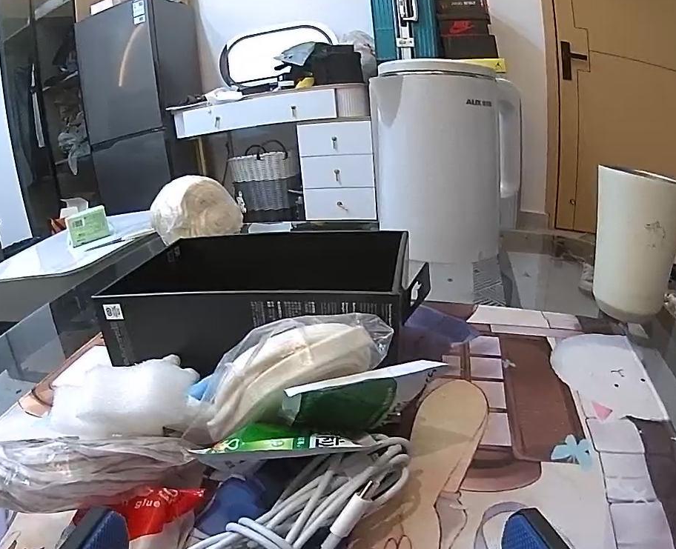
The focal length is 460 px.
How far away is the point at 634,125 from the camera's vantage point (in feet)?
6.573

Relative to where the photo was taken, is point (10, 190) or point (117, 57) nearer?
point (117, 57)

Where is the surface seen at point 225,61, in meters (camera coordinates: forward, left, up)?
(2.400, 0.615, 1.275)

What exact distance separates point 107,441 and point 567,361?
28.4 cm

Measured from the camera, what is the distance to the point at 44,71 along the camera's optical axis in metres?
2.288

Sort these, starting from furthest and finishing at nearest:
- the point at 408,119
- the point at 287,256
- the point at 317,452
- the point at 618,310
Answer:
the point at 408,119 > the point at 618,310 > the point at 287,256 > the point at 317,452

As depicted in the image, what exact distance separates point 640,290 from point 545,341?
0.373ft

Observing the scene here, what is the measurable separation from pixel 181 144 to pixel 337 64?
913 millimetres

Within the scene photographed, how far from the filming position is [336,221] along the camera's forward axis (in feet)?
7.213

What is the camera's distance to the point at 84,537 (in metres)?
0.076

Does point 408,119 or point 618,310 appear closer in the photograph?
point 618,310

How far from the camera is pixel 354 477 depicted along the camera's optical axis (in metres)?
0.150

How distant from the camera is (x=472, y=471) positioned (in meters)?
0.194

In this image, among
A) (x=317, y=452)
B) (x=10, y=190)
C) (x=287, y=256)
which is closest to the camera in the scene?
(x=317, y=452)

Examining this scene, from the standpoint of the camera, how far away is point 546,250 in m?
0.545

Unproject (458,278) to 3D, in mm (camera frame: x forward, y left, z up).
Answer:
(447, -120, -1)

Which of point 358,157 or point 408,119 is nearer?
point 408,119

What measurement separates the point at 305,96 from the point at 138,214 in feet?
3.160

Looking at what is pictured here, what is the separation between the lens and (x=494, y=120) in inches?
18.13

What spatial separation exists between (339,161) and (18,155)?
7.235 ft

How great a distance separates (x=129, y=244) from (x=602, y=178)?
1.063 meters

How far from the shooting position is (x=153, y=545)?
13.9 cm

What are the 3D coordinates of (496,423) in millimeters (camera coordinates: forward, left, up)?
(228, -87, -77)
